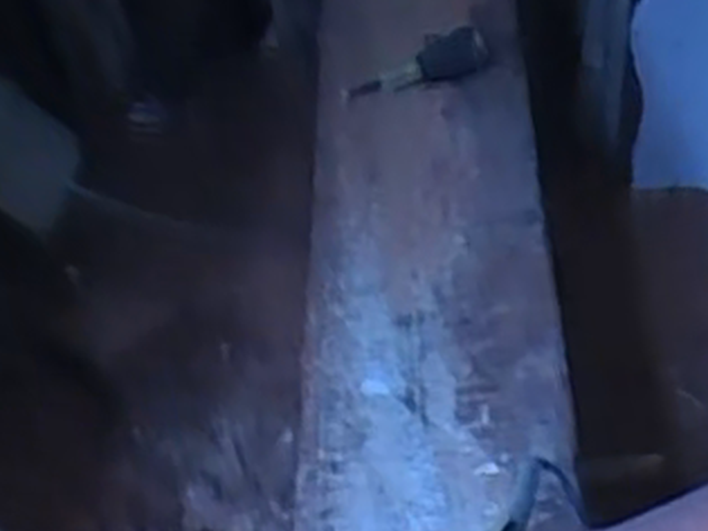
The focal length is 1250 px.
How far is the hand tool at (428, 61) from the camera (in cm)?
122.4
